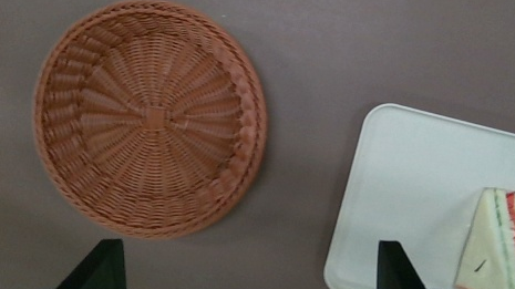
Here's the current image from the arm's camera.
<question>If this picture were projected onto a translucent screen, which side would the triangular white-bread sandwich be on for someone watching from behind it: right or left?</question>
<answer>left</answer>
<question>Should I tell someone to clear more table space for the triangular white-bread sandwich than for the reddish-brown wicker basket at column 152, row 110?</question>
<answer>no</answer>
